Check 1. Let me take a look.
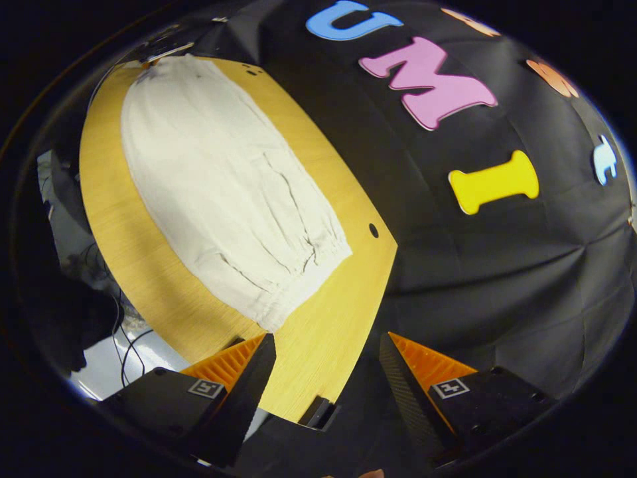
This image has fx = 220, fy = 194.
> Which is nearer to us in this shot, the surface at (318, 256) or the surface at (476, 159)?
the surface at (318, 256)
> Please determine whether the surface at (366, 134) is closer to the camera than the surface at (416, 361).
nope
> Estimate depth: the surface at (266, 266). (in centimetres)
29.9 centimetres
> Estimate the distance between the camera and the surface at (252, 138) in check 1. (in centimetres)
37.6 centimetres
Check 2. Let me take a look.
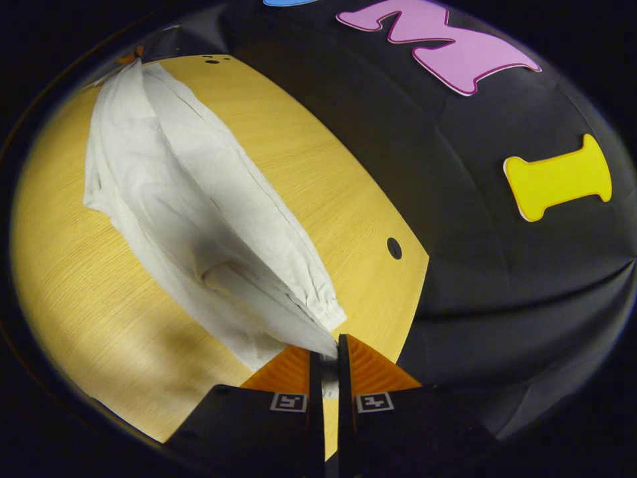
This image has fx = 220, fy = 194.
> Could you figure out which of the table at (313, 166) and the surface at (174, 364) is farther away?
the table at (313, 166)
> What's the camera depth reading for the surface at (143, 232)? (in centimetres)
15.9 centimetres
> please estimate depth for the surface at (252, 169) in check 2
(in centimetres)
28.1 centimetres
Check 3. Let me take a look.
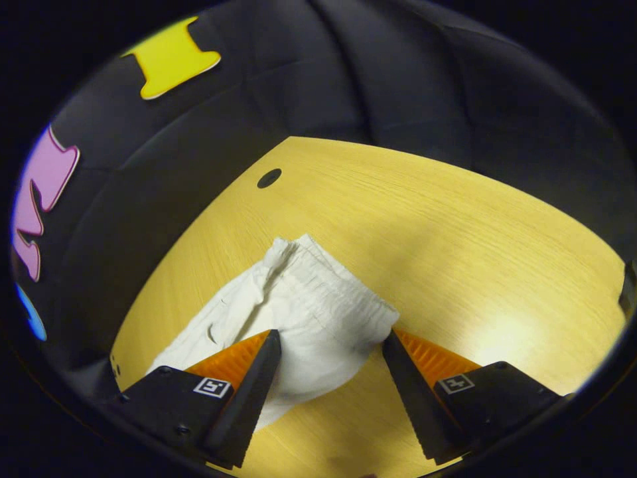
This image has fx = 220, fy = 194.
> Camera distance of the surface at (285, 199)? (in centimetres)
28.5 centimetres
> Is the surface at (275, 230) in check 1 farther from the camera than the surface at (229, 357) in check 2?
yep
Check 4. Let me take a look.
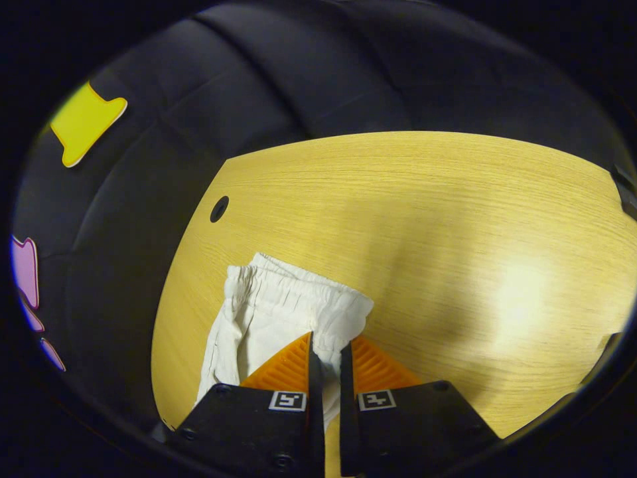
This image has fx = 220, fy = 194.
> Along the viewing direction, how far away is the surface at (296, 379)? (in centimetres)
8.0 centimetres
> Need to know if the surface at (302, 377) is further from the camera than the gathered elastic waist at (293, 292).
nope
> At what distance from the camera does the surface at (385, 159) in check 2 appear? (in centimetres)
48.4 centimetres
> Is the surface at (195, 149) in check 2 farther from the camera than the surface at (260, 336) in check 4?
yep
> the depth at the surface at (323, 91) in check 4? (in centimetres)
40.7 centimetres
